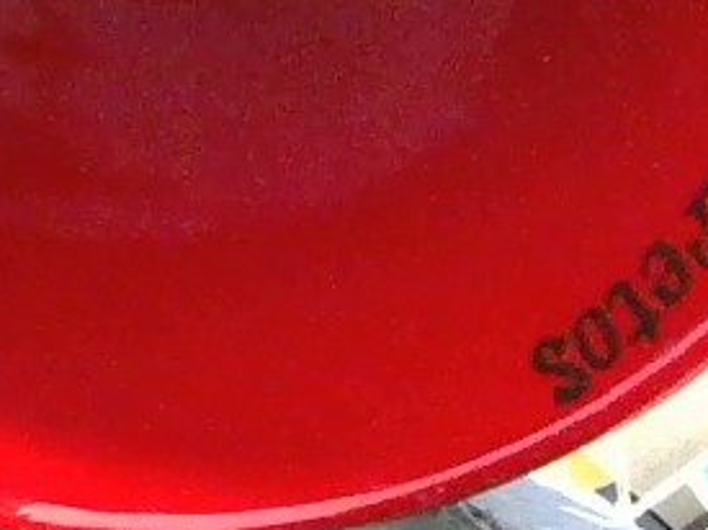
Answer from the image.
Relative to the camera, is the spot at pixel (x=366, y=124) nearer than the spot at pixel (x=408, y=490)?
Nope.
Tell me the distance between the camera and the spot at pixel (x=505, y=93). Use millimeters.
109 mm or so.
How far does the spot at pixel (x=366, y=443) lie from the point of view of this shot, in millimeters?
The depth is 89 mm.
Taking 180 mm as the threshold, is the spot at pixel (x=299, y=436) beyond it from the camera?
Nope.
